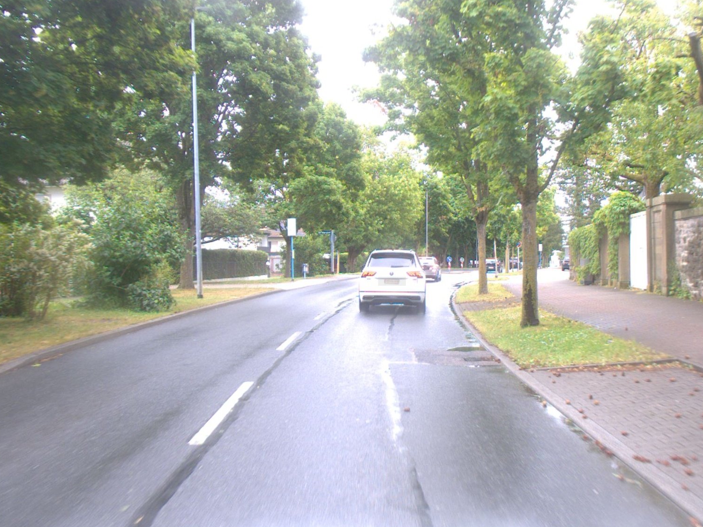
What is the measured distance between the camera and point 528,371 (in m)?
10.2

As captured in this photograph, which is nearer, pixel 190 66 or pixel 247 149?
pixel 190 66

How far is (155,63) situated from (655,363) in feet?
31.0

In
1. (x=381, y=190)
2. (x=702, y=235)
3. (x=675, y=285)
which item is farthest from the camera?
(x=381, y=190)

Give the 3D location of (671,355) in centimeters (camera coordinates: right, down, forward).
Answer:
(420, 116, 976)

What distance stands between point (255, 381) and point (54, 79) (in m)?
4.97

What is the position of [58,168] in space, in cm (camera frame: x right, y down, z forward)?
(-422, -131, 1111)

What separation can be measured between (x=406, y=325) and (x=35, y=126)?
29.2 feet

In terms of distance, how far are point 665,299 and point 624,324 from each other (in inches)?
206

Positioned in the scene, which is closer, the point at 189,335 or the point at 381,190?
the point at 189,335

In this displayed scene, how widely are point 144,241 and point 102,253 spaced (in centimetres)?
114

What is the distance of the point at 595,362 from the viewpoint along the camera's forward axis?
10030 millimetres

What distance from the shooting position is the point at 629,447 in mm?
6139

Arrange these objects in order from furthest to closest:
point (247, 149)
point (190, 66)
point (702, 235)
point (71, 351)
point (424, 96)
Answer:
point (247, 149), point (424, 96), point (702, 235), point (190, 66), point (71, 351)

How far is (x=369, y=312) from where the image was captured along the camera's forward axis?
19671 mm

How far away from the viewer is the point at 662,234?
1952 cm

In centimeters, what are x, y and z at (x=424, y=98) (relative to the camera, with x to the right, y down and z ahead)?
(237, -512, 2443)

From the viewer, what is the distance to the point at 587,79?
12749 millimetres

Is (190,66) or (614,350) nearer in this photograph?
(614,350)

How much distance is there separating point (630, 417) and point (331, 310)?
15078 mm

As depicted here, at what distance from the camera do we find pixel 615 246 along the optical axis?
23.9m

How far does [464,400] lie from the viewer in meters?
8.38

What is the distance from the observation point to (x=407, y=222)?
252 ft
